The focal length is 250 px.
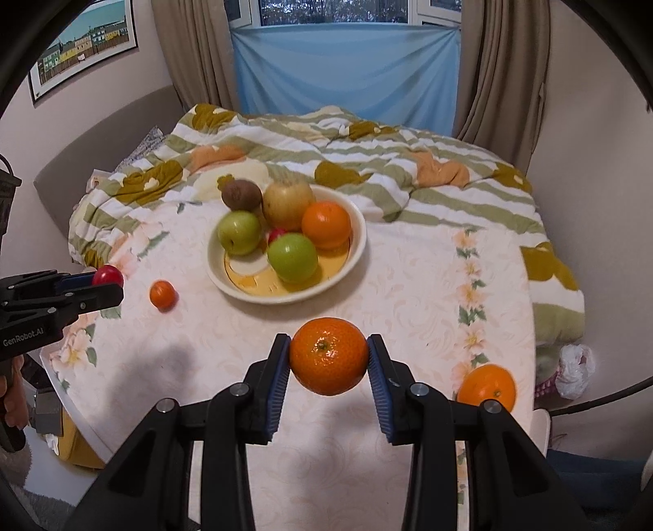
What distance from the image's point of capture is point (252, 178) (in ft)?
2.399

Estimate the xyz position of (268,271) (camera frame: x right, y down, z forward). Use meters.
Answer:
(-0.070, -0.009, 0.291)

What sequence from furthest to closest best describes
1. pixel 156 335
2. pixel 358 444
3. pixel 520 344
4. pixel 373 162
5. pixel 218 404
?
pixel 373 162 > pixel 156 335 > pixel 520 344 > pixel 358 444 > pixel 218 404

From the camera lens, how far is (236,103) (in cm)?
119.0

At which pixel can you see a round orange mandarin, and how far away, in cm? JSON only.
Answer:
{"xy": [328, 355], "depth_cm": 10.2}

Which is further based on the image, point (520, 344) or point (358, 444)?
point (520, 344)

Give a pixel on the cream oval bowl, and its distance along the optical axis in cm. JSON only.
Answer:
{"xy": [355, 253], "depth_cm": 26.4}

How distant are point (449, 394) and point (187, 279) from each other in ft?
1.107

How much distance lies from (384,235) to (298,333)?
24.6cm

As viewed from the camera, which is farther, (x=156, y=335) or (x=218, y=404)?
(x=156, y=335)

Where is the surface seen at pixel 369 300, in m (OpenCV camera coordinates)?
(0.046, 0.023, 0.269)

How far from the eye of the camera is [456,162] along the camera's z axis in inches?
29.28

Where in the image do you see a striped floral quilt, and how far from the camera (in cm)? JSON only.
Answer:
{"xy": [367, 163], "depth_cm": 78.8}

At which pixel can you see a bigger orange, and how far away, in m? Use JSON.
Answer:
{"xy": [486, 386], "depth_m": 0.163}

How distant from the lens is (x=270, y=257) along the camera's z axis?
0.824ft

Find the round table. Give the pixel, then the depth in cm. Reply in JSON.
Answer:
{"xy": [408, 286], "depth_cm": 27.6}

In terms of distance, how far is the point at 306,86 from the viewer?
1165 millimetres

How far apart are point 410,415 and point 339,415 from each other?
0.156 metres

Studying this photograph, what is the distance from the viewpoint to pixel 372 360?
0.328 feet

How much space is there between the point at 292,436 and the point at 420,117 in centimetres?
154.0

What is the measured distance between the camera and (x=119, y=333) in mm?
252

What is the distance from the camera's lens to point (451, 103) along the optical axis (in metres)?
1.012
